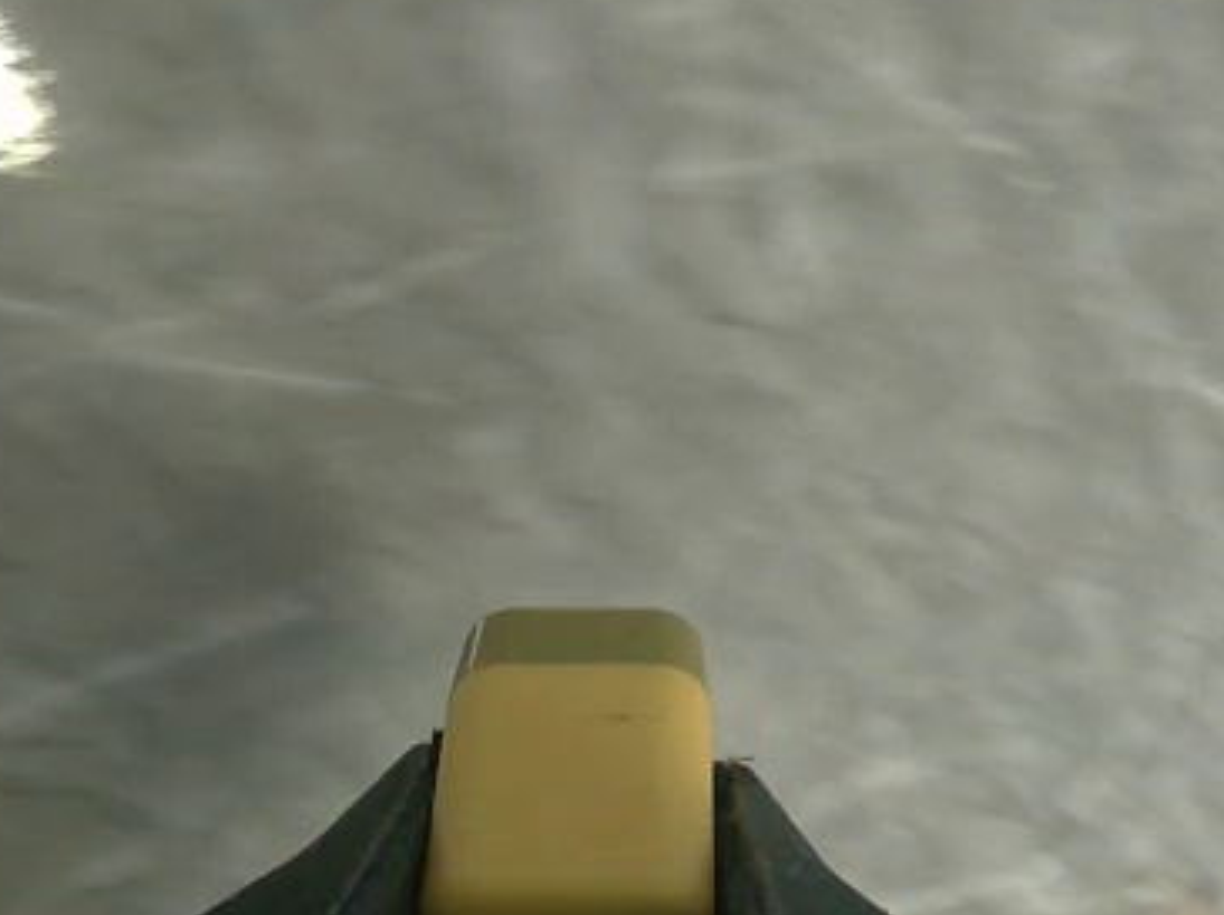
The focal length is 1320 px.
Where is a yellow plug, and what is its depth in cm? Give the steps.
Position in the image: (568, 873)
Endpoints: (424, 891), (712, 891)
Apparent span = 712 - 424 = 288 px
Real span ≈ 2.5 cm
Distance = focal length × real span / apparent span = 1320 × 2.5 / 288 = 11.5 cm
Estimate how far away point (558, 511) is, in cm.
25.7
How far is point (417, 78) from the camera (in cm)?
21.3
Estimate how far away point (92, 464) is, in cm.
20.7
